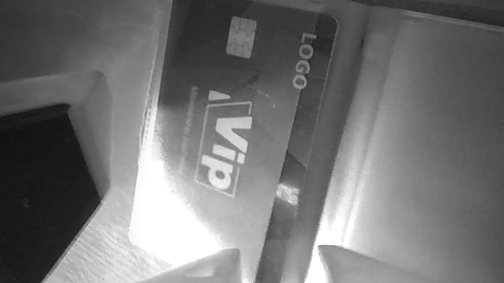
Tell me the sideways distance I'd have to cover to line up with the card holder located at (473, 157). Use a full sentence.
The side offset from the fingertips to the card holder located at (473, 157) works out to 0.045 m right.
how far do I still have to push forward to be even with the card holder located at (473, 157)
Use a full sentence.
Along the gripper's pointing direction, the card holder located at (473, 157) lies ahead of the fingertips by 0.013 m.
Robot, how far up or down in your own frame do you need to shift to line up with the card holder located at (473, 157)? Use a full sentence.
In the tool frame, the up-or-down offset from the tool line to the card holder located at (473, 157) is 0.021 m up.
